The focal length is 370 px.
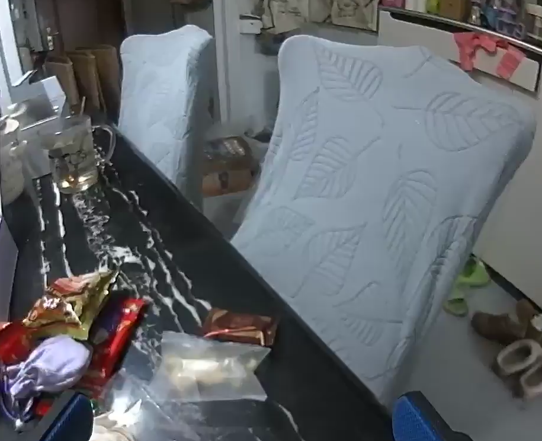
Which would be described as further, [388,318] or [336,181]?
[336,181]

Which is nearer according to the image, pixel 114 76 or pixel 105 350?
pixel 105 350

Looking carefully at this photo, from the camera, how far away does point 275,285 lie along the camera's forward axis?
63.1cm

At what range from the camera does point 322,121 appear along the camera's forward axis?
58.3 centimetres

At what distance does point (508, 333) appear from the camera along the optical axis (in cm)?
110.6

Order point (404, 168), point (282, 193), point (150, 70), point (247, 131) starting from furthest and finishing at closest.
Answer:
point (247, 131) > point (150, 70) > point (282, 193) > point (404, 168)

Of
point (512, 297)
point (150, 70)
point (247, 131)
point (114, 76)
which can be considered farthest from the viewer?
point (247, 131)

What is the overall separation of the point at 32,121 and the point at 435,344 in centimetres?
134.1

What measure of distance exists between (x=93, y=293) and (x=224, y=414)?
0.154m

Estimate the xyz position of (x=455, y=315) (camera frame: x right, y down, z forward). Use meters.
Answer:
(0.735, 0.343, 1.271)

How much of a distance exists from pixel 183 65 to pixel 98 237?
17.43 inches

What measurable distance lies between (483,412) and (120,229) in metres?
1.175

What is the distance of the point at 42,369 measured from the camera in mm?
215

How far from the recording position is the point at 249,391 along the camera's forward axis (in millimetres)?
224

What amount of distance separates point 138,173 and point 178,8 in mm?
2778

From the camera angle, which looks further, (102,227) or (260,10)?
(260,10)

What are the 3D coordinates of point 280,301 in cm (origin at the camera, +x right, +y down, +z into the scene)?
(0.9, 7.7, 34.3)

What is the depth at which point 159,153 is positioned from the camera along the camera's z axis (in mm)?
796

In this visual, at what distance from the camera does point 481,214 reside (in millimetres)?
399

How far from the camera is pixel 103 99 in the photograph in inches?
44.79

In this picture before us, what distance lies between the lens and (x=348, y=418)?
0.240 m

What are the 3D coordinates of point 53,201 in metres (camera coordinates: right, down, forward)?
(-0.341, -0.043, 0.505)

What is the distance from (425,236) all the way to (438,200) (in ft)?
0.171
